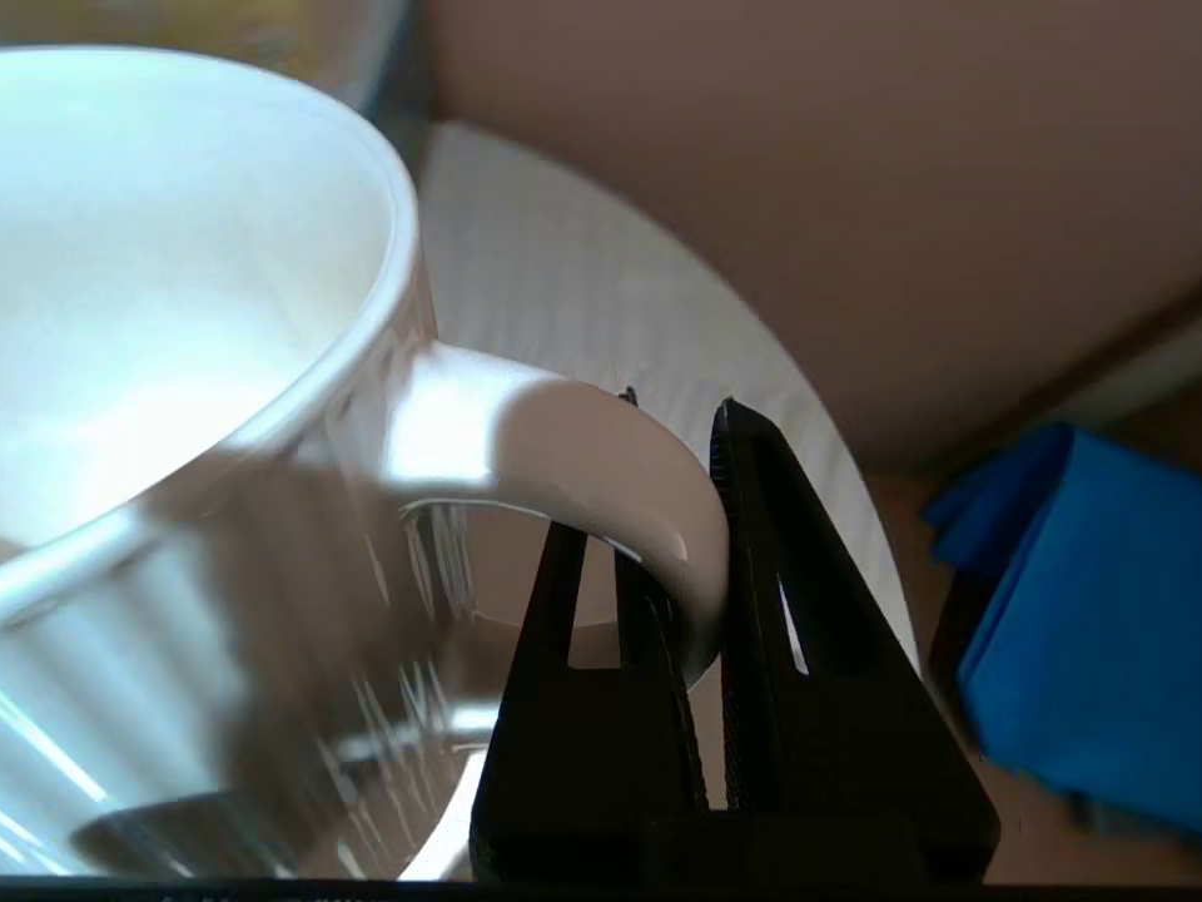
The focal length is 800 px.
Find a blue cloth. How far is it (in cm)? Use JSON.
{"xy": [1172, 649], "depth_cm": 56.2}
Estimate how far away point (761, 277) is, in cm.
56.3
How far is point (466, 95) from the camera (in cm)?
43.9
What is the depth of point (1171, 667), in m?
0.564
